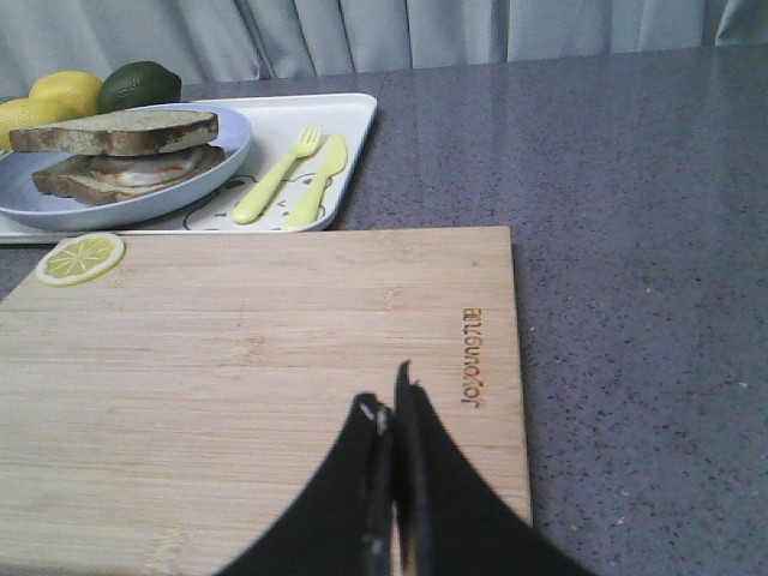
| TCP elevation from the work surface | 14.1 cm |
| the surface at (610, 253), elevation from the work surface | 0.0 cm |
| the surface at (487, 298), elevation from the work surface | 1.6 cm |
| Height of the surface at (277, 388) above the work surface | 1.6 cm |
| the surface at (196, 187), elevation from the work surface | 2.9 cm |
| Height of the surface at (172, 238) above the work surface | 1.7 cm |
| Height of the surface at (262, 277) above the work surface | 1.6 cm |
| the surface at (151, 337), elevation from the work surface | 1.5 cm |
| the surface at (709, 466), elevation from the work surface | 0.0 cm |
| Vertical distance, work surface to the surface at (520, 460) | 1.6 cm |
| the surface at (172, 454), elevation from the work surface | 1.5 cm |
